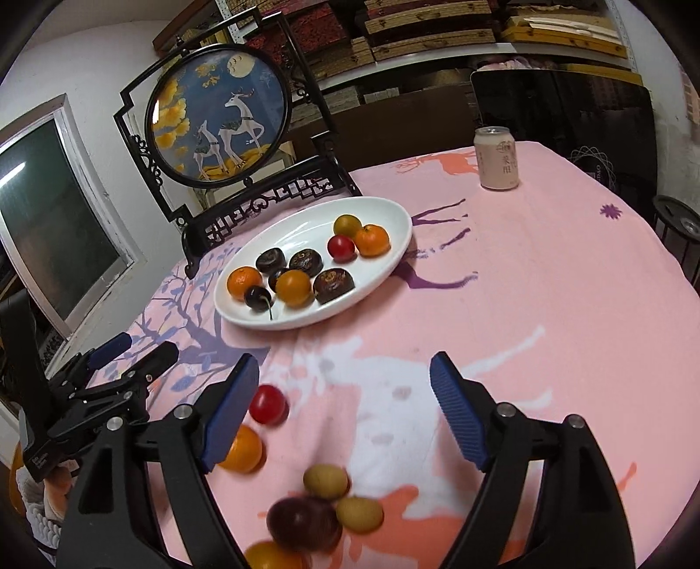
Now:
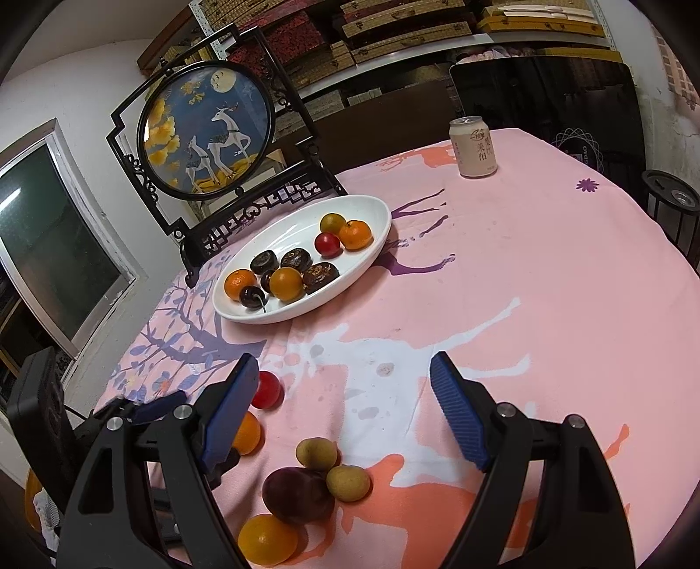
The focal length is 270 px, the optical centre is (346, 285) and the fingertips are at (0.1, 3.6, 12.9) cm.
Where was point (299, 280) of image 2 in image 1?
[309, 285]
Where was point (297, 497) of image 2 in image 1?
[305, 529]
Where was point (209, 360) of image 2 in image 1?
[207, 362]
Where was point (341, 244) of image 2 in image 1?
[356, 248]
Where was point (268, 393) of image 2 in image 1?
[272, 407]
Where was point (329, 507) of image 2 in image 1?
[336, 535]
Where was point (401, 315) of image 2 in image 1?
[420, 334]
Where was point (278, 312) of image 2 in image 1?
[285, 321]
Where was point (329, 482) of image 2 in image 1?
[338, 511]
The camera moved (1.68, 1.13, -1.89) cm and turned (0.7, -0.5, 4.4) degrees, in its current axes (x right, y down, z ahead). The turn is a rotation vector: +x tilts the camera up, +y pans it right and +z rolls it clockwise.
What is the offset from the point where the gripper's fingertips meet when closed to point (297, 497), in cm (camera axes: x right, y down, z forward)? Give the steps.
In image 1: (305, 529)
Lens distortion: too large to triangulate
Estimated depth ≈ 10.9 cm
Right of the camera ≈ -2.6 cm
Down from the camera ≈ 11.3 cm
From the fingertips = (right, down, depth) - fingertips = (-2.6, 11.3, 10.9) - (0.1, 3.6, 12.9) = (-2.7, 7.7, -2.0) cm
Between the fingers? no
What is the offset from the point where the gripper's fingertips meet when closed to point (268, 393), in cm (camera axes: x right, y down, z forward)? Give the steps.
In image 1: (272, 407)
Lens distortion: too large to triangulate
Estimated depth ≈ 19.7 cm
Right of the camera ≈ -6.2 cm
Down from the camera ≈ 8.6 cm
From the fingertips = (right, down, depth) - fingertips = (-6.2, 8.6, 19.7) - (0.1, 3.6, 12.9) = (-6.3, 5.0, 6.8) cm
Between the fingers? no
